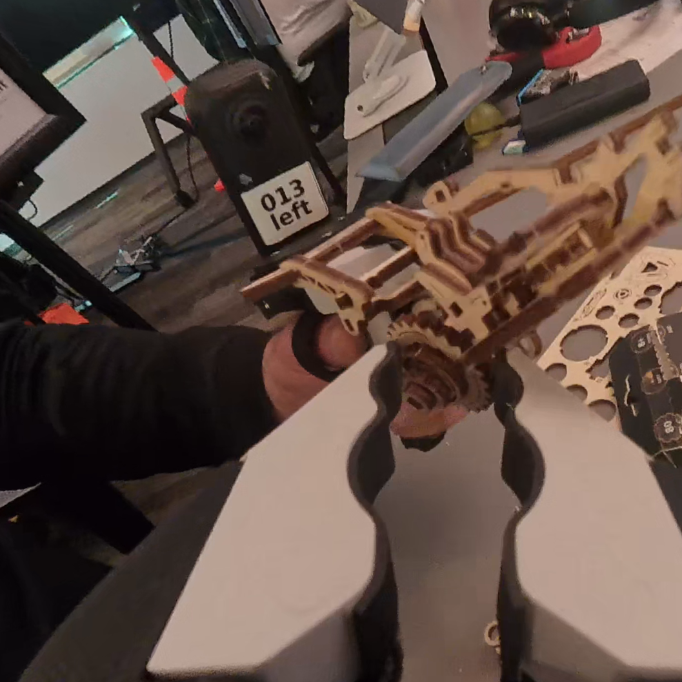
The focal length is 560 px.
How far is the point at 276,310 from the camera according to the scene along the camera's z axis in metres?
0.254

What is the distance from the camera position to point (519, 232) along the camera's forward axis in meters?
0.120

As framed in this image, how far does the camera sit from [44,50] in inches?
141.25

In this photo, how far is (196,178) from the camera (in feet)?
13.566

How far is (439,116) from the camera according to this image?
0.684 metres

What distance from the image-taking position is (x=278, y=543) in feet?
0.257

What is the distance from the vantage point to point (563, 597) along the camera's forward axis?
63mm

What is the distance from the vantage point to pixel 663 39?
1.968 ft
